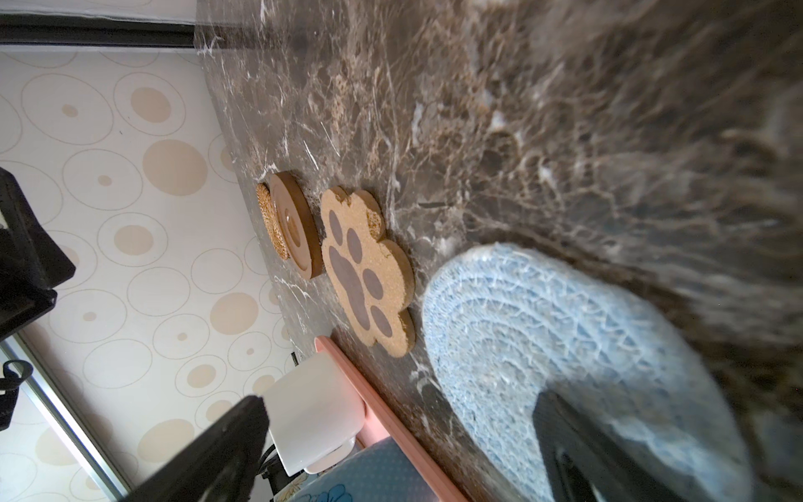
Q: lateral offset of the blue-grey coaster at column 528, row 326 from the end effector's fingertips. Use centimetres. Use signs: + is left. -4.2
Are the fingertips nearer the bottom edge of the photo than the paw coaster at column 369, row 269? yes
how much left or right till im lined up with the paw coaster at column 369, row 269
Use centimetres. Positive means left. +1.8
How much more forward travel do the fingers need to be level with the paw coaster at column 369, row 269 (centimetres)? 9.1
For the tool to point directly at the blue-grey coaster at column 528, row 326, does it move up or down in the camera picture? up
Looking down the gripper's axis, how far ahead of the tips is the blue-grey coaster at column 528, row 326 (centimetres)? 0.9
